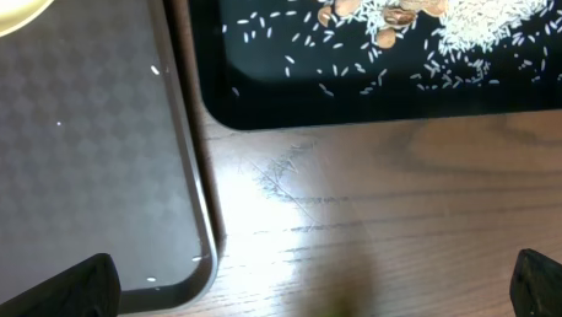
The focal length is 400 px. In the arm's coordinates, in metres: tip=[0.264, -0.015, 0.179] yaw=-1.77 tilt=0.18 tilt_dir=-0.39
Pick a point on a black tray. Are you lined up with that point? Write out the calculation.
Black tray: at (254, 98)
Spot straight below the gripper: (299, 135)
Error right in the picture ≈ -0.030 m
Error up in the picture ≈ 0.017 m
Picture right, in the arm's axes = (cos(yaw), sin(yaw)) = (cos(-1.77), sin(-1.77)) = (-0.198, -0.980)
Picture up, in the arm's axes = (-sin(yaw), cos(yaw)) = (0.980, -0.198)
Move = error right × picture right + error up × picture up = -0.030 × (-0.198, -0.980) + 0.017 × (0.980, -0.198) = (0.023, 0.026) m
Target = tip + move = (0.264, -0.015) + (0.023, 0.026) = (0.287, 0.011) m
Distance to move = √(0.023² + 0.026²) = 0.035 m
Lined up (within 0.02 m)? 0.035 ≥ 0.02, so no
